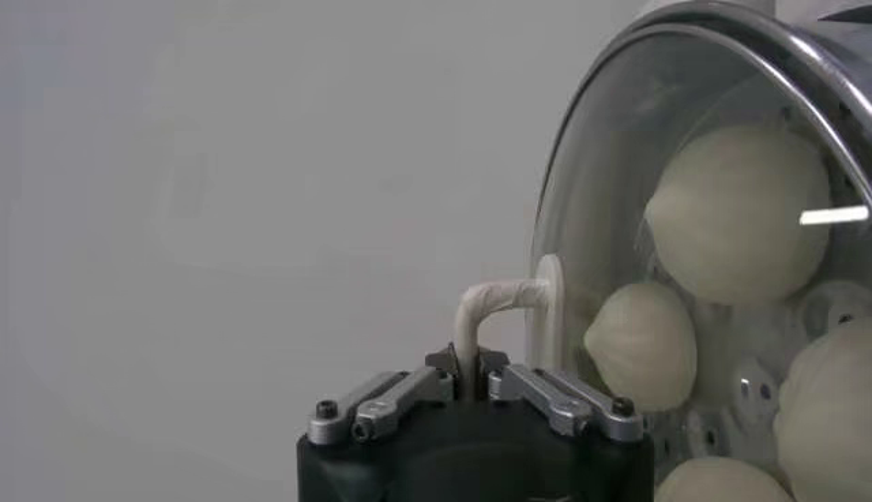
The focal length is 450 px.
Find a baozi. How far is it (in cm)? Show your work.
Position in the image: (641, 344)
Edges: (616, 292), (676, 405)
Span in pixels = sqrt((676 - 616)**2 + (405 - 292)**2) = 128 px
Real span ~ 6.7 cm
Depth = focal length * real span / span in pixels = 450 * 6.7 / 128 = 23.6 cm
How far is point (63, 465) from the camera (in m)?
0.503
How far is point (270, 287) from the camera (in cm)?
52.4
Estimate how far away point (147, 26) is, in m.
0.512
